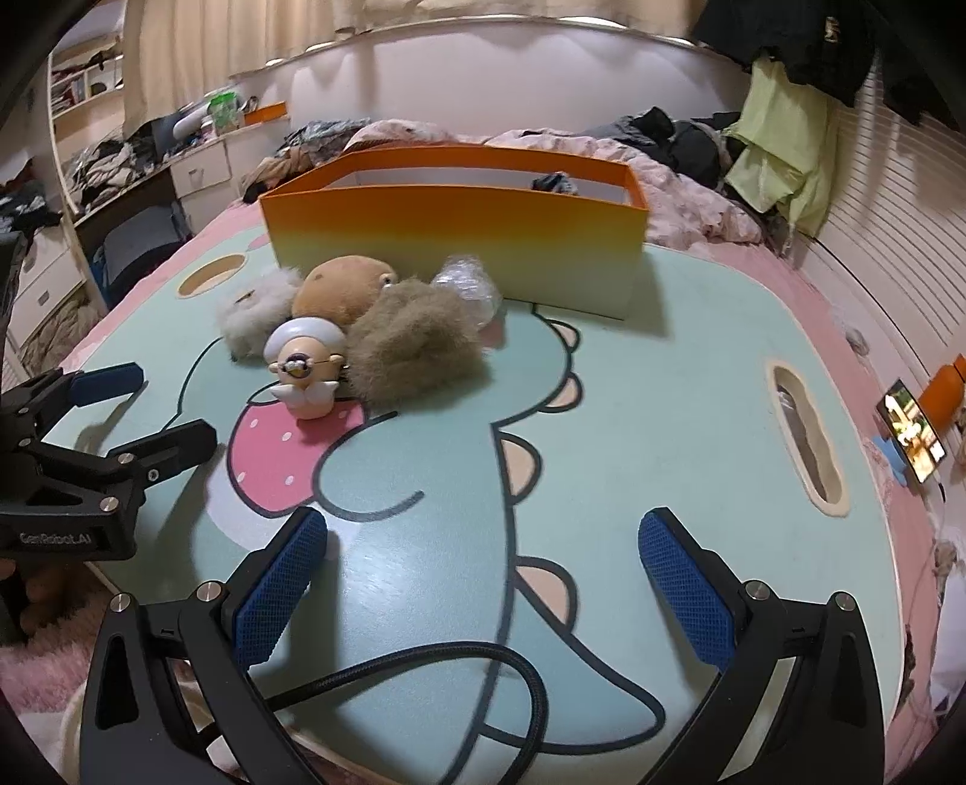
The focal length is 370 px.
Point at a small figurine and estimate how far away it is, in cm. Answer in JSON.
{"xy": [303, 350], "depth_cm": 13.0}
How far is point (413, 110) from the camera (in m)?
1.07
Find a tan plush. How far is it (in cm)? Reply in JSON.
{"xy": [343, 287], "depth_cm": 16.6}
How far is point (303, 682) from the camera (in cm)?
7.7
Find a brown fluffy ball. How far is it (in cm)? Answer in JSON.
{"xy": [414, 345], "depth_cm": 13.6}
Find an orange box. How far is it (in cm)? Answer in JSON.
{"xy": [407, 208], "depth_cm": 17.5}
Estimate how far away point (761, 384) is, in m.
0.16
